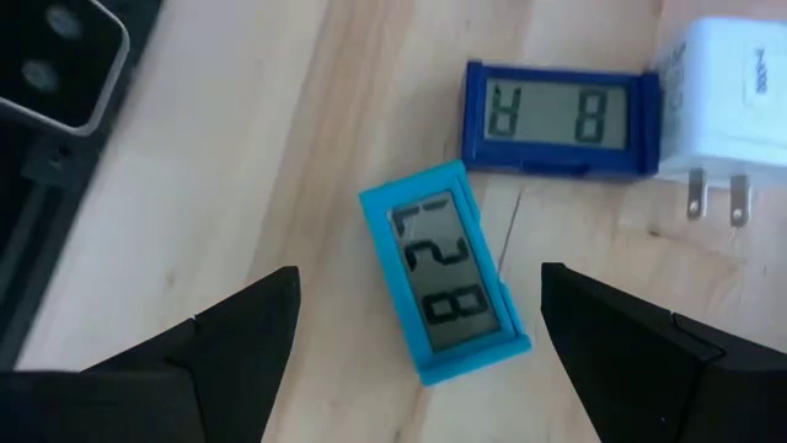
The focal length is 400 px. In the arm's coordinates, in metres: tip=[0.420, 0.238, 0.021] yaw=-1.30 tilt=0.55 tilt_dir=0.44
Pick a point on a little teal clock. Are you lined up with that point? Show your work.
Little teal clock: pixel (462, 327)
Where the gripper would land: (431, 286)
Offset right in the image: about 0.010 m
Offset up in the image: about -0.013 m
Image right, in the arm's axes = (cos(yaw), sin(yaw)) = (cos(-1.30), sin(-1.30)) = (0.267, -0.964)
Image up, in the arm's axes = (-sin(yaw), cos(yaw)) = (0.964, 0.267)
Move = offset right * image right + offset up * image up = 0.010 * (0.267, -0.964) + (-0.013) * (0.964, 0.267) = (-0.010, -0.013) m
New position = tip + move = (0.420, 0.238) + (-0.010, -0.013) = (0.410, 0.225) m
Distance to move = sqrt((-0.010)^2 + (-0.013)^2) = 0.016 m
Lined up (within 0.02 m)? 0.016 < 0.02, so yes
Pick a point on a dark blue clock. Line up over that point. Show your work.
Dark blue clock: pixel (563, 123)
Where the gripper would land: (431, 286)
Offset right in the image: about 0.045 m
Offset up in the image: about 0.053 m
Image right, in the arm's axes = (cos(yaw), sin(yaw)) = (cos(-1.30), sin(-1.30)) = (0.267, -0.964)
Image up, in the arm's axes = (-sin(yaw), cos(yaw)) = (0.964, 0.267)
Move = offset right * image right + offset up * image up = 0.045 * (0.267, -0.964) + 0.053 * (0.964, 0.267) = (0.063, -0.029) m
New position = tip + move = (0.420, 0.238) + (0.063, -0.029) = (0.483, 0.209) m
Distance to move = sqrt(0.063^2 + (-0.029)^2) = 0.069 m
Lined up to begin with (within 0.02 m)? 0.069 >= 0.02, so no
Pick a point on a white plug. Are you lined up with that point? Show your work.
White plug: pixel (722, 67)
Where the gripper would land: (431, 286)
Offset right in the image: about 0.086 m
Offset up in the image: about 0.062 m
Image right, in the arm's axes = (cos(yaw), sin(yaw)) = (cos(-1.30), sin(-1.30)) = (0.267, -0.964)
Image up, in the arm's axes = (-sin(yaw), cos(yaw)) = (0.964, 0.267)
Move = offset right * image right + offset up * image up = 0.086 * (0.267, -0.964) + 0.062 * (0.964, 0.267) = (0.083, -0.066) m
New position = tip + move = (0.420, 0.238) + (0.083, -0.066) = (0.503, 0.172) m
Distance to move = sqrt(0.083^2 + (-0.066)^2) = 0.106 m
Lined up (within 0.02 m)? 0.106 >= 0.02, so no
